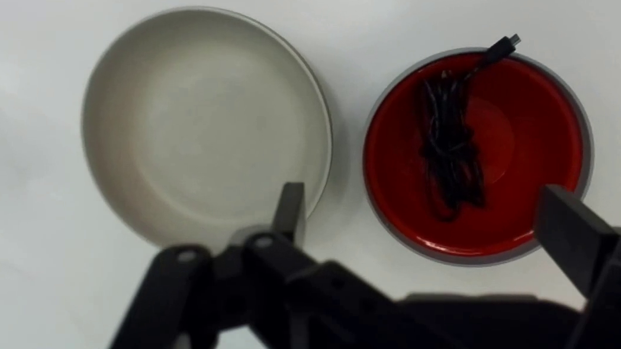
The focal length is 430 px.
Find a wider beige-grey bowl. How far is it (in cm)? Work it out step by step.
Pixel: (206, 129)
Edge pixels: (158, 14), (245, 226)
Span in pixels = √((245 − 158)² + (226 − 14)²) = 229 px
Real span ≈ 20.3 cm
Distance from the camera = focal length × real span ÷ span in pixels = 430 × 20.3 ÷ 229 = 38.1 cm
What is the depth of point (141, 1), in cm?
39.9
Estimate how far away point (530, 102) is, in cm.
34.3
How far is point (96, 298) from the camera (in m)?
0.482
